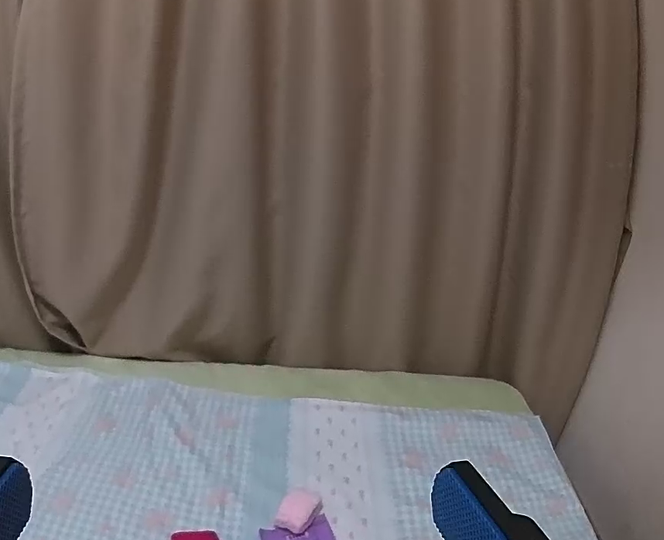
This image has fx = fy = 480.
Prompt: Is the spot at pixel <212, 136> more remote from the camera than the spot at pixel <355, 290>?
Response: no

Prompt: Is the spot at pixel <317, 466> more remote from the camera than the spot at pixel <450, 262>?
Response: no

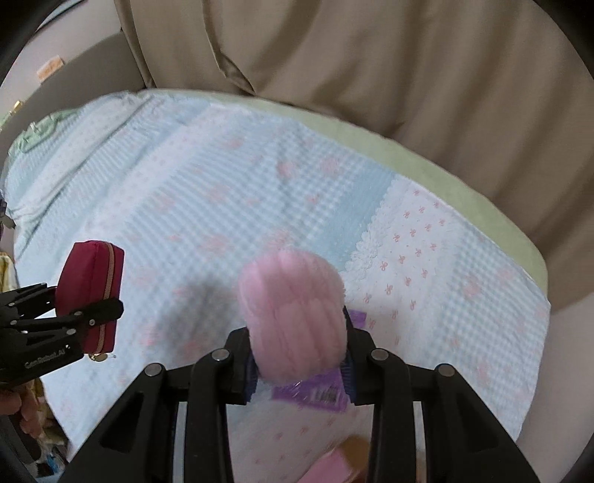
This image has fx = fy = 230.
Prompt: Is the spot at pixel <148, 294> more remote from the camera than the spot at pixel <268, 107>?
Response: no

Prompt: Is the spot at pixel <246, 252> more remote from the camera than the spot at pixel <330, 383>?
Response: yes

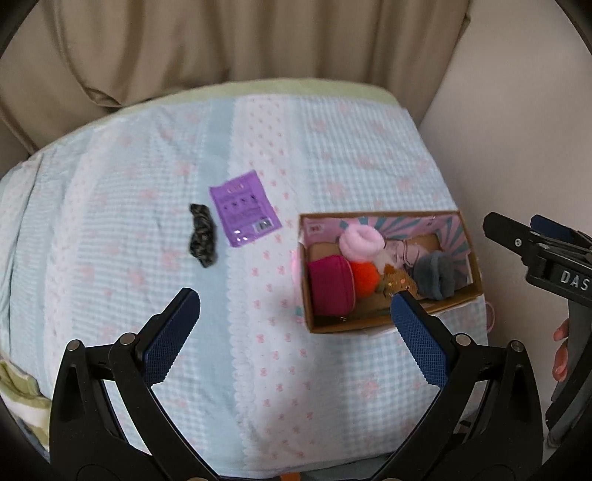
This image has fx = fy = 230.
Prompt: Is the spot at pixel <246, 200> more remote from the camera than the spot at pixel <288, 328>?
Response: yes

